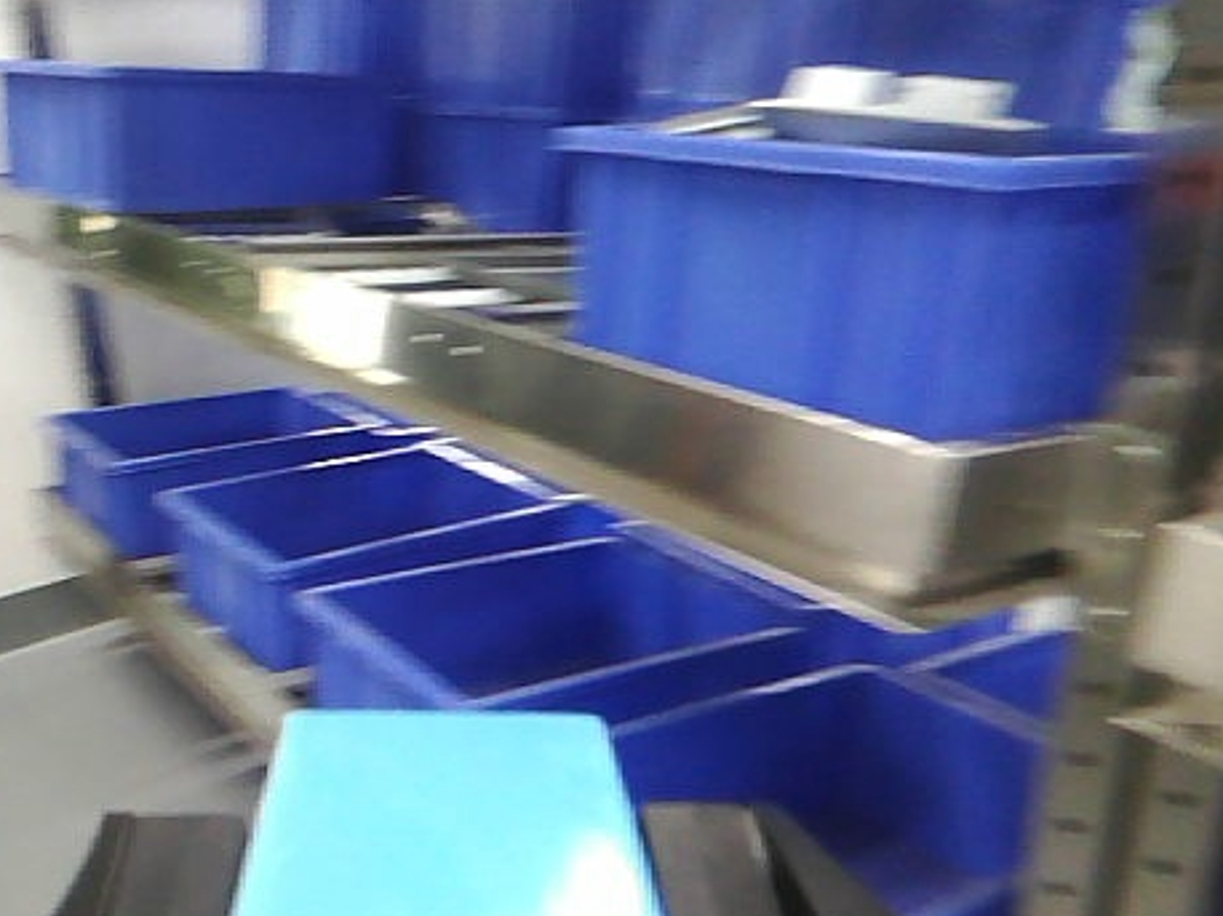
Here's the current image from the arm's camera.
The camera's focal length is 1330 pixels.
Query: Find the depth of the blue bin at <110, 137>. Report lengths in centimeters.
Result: 169.3 centimeters.
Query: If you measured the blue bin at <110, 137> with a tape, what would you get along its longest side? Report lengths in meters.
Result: 0.556 meters.
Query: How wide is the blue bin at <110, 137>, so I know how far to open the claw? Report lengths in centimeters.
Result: 17.5 centimeters.
